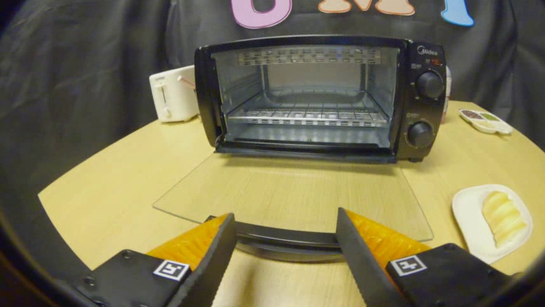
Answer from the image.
Depth of the door handle at (284, 236) from the viewer?
Answer: 6.2 in
Quick one: depth of the surface at (181, 173)?
Answer: 11.8 in
Tell me the distance from the viewpoint to the surface at (431, 217).
Answer: 7.0 in
Which is nearer in depth, the surface at (186, 95) or the surface at (408, 102)?
Answer: the surface at (408, 102)
I'd like the distance from the camera to the surface at (296, 288).
Answer: 5.3 in
What depth would a depth sensor at the camera report for the surface at (307, 253)?
Answer: 5.7 in
